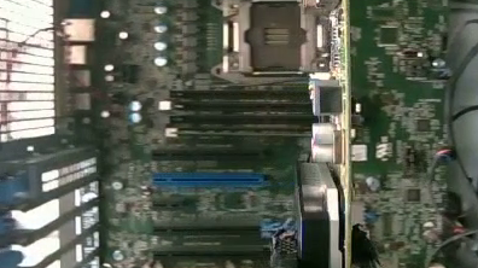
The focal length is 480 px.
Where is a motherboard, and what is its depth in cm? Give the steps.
Pixel: (203, 140)
Edge pixels: (88, 117), (439, 117)
Span in the image = 439 - 88 = 351 px
True span: about 28.7 cm
Depth = focal length * true span / span in the image = 480 * 28.7 / 351 = 39.2 cm
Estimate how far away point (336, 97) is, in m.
0.146
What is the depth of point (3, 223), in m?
0.273
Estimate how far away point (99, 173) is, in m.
0.383
